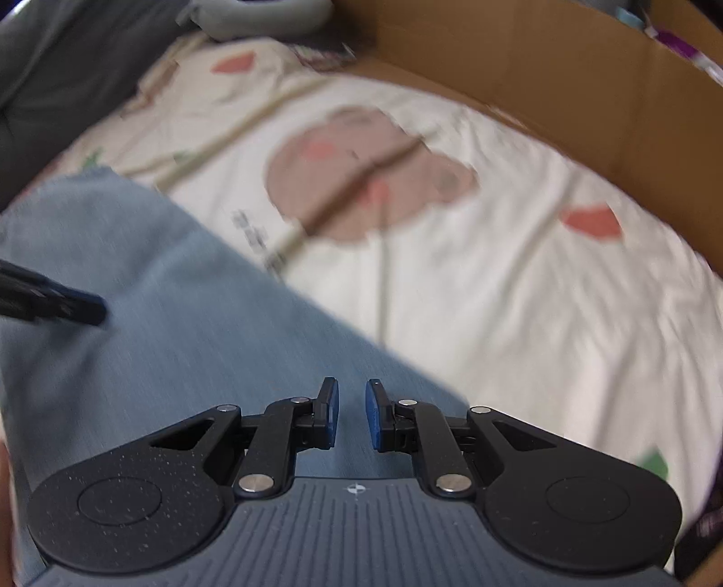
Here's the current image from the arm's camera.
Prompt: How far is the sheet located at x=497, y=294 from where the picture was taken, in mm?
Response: 239 millimetres

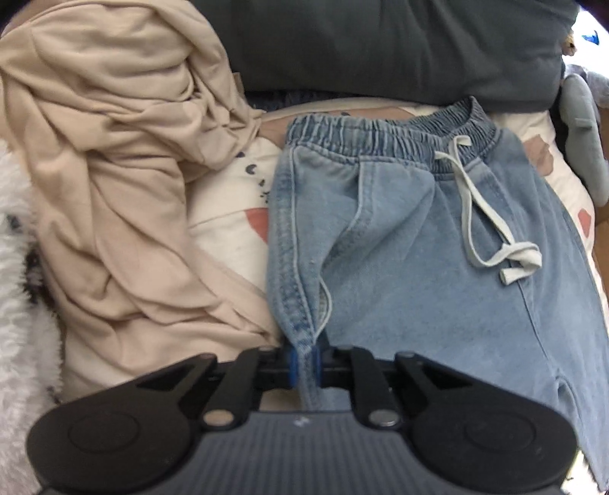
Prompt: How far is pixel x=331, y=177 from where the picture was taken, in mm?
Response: 182 millimetres

